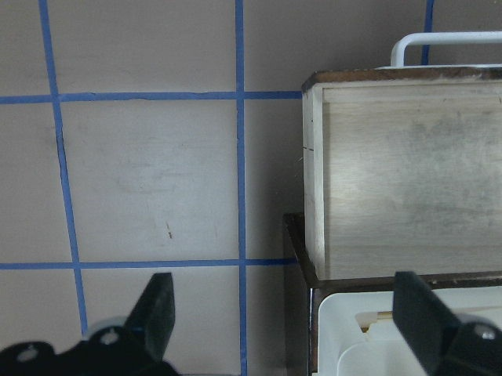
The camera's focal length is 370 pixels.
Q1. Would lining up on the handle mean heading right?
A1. Yes

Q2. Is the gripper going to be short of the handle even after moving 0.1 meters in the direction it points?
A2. Yes

